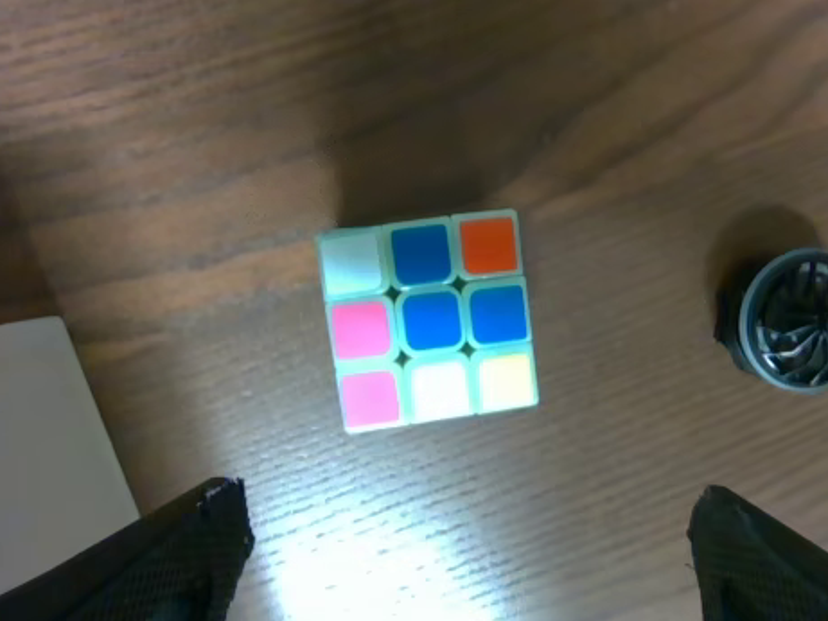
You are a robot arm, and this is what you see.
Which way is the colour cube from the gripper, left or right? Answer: left
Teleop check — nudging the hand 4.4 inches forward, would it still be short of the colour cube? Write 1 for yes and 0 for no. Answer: 0
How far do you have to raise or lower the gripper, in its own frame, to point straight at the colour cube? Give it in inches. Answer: 0.6 up
